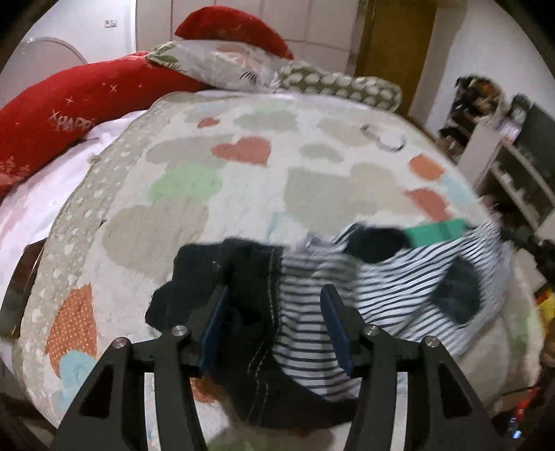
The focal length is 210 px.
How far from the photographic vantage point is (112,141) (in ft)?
0.951

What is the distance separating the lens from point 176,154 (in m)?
0.287

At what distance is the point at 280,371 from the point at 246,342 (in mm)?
26

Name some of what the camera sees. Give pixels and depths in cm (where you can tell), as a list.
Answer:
- quilt [194, 222]: 20.6 cm
- pants [264, 305]: 11.7 cm
- green tag [435, 232]

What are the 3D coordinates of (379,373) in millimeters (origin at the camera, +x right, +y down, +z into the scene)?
(33, 45, 51)

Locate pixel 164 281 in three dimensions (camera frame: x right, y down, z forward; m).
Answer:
(-0.094, 0.041, 0.162)

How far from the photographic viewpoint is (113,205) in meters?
0.211

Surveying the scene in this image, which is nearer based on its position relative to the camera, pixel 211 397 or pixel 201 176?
pixel 211 397

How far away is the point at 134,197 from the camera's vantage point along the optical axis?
0.222 metres

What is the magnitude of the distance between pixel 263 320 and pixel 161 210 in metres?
0.173

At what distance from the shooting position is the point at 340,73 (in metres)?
1.583

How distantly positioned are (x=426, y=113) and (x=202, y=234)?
10.327 feet

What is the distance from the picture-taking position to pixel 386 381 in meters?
0.048

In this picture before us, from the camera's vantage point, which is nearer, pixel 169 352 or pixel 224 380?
pixel 169 352

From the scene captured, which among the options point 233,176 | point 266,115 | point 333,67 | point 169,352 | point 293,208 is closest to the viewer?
point 169,352

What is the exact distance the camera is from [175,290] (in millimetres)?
117

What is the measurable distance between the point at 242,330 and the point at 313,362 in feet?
0.143

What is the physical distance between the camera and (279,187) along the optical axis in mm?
250
